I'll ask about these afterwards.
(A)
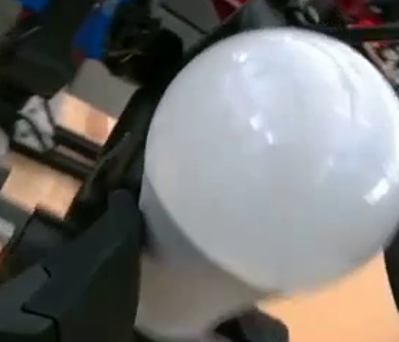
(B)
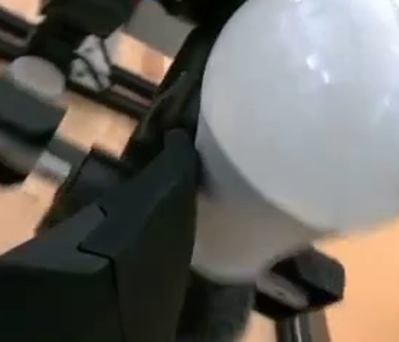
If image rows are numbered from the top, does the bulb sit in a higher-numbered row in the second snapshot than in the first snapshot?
No.
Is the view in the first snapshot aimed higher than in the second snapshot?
Yes.
